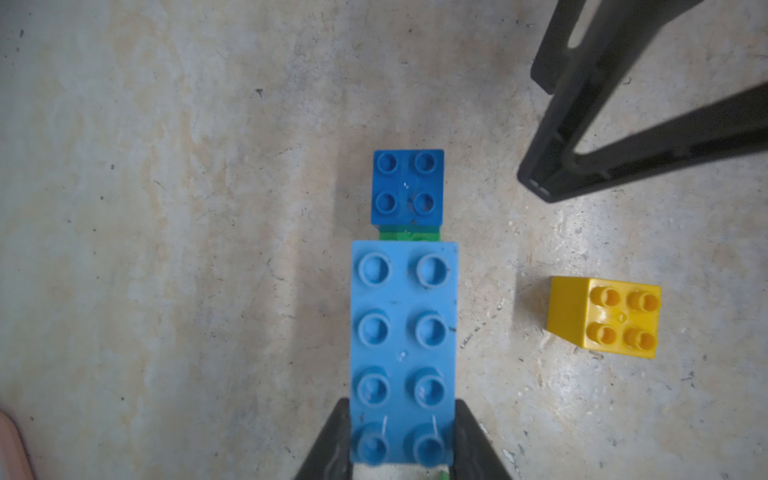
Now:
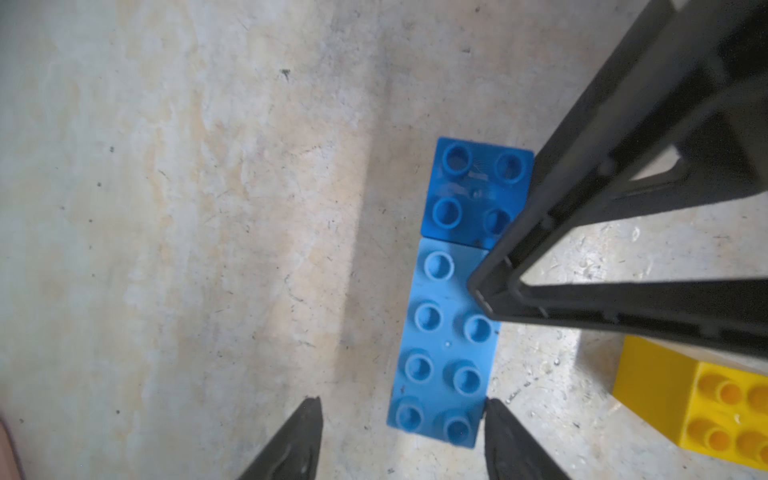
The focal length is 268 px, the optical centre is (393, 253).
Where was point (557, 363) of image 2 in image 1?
[499, 308]
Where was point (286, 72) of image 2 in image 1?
[259, 91]
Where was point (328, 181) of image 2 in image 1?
[299, 176]
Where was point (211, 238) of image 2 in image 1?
[202, 234]
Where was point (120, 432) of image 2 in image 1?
[125, 417]
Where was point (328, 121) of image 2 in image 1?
[296, 127]
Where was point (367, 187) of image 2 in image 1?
[332, 177]
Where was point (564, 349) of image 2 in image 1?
[504, 296]
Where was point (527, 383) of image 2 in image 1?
[477, 328]
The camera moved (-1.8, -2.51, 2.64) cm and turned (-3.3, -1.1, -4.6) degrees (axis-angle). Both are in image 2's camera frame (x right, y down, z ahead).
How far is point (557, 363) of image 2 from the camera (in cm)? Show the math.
Match in image 1: (499, 308)
Lens distortion: small, but non-square pixels can throw off triangulation
Estimated depth ≈ 13.6 cm
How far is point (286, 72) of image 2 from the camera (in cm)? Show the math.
Match in image 1: (259, 91)
Lens distortion: small, but non-square pixels can throw off triangulation
Estimated depth ≈ 15.1 cm
